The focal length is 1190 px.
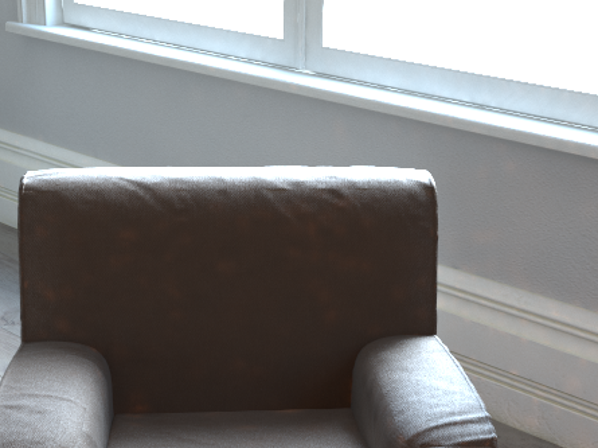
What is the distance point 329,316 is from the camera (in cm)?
226

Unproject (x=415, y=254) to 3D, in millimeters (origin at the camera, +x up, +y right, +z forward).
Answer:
(-59, 223, 2265)

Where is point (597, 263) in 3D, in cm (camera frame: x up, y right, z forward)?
(-9, 70, 279)

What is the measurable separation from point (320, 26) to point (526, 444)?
1260 millimetres

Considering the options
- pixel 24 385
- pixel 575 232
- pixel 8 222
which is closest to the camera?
pixel 24 385

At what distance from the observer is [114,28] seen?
13.0 feet

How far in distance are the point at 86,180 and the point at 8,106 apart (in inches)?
91.5

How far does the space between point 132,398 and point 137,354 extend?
0.30 ft

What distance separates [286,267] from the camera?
7.33ft

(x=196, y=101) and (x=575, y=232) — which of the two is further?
(x=196, y=101)

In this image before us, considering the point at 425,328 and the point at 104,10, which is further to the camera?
the point at 104,10

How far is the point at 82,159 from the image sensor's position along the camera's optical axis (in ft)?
13.6

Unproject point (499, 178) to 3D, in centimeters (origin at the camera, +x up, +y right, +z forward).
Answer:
(11, 49, 294)

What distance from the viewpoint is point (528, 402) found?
296 cm

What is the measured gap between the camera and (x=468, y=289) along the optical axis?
3046 millimetres

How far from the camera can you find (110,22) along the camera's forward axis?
13.0 feet

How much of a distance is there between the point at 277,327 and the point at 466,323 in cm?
93

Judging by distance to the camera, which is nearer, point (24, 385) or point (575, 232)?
point (24, 385)

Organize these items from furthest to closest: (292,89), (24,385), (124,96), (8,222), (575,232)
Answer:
(8,222) → (124,96) → (292,89) → (575,232) → (24,385)

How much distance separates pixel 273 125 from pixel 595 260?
1.09m

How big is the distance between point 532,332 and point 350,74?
0.87m

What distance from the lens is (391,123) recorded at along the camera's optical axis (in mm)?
3147

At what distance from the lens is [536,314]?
2911mm
